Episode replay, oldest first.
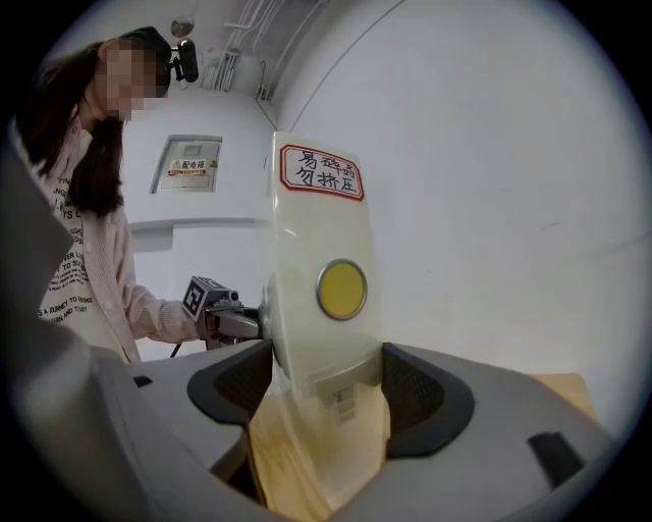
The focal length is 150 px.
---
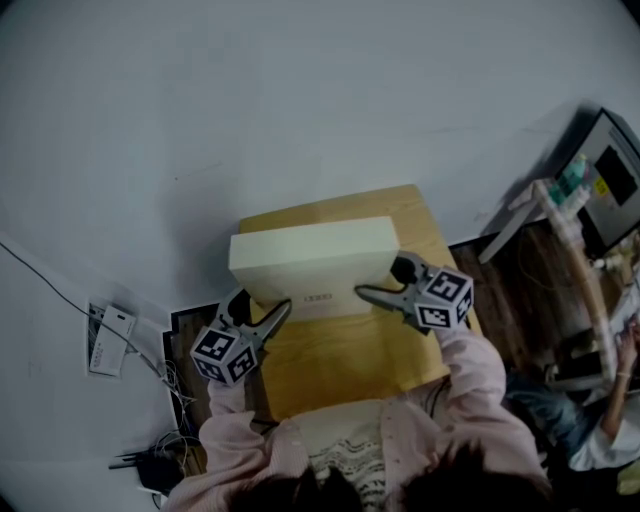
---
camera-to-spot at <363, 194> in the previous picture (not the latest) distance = 102 mm
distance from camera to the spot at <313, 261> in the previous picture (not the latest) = 86 mm
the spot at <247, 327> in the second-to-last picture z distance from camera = 201 mm
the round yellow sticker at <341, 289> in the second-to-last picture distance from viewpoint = 90 mm
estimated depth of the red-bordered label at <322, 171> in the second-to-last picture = 93 mm
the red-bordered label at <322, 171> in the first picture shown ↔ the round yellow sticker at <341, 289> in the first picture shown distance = 77 mm
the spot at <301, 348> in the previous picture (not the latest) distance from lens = 78 mm
